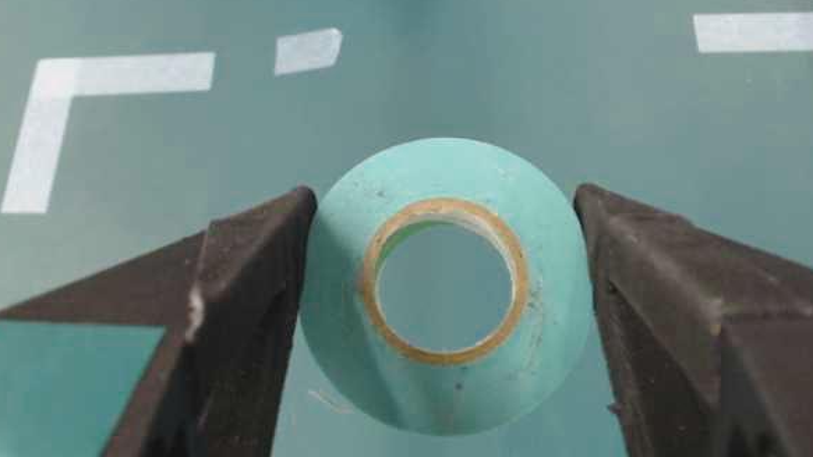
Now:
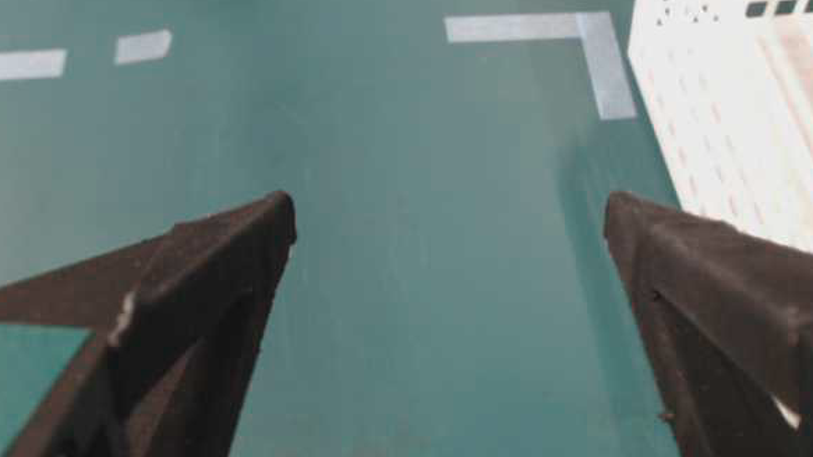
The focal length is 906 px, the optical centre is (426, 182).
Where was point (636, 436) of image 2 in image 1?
out of view
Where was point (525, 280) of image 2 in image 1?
hidden
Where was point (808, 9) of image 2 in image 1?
out of view
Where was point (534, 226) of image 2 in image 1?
out of view
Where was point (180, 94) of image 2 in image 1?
[356, 120]
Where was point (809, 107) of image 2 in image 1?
out of view
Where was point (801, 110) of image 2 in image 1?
out of view
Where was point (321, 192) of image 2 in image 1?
hidden
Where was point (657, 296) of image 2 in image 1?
on the gripper
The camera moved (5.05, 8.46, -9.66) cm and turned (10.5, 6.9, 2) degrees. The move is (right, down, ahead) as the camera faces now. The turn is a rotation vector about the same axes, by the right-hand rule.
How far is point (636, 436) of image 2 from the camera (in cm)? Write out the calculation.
Match in image 1: out of view, so can't triangulate
Estimated depth ≈ 34.4 cm
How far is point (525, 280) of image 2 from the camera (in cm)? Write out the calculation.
Match in image 1: hidden, so can't triangulate
Estimated depth ≈ 38.3 cm
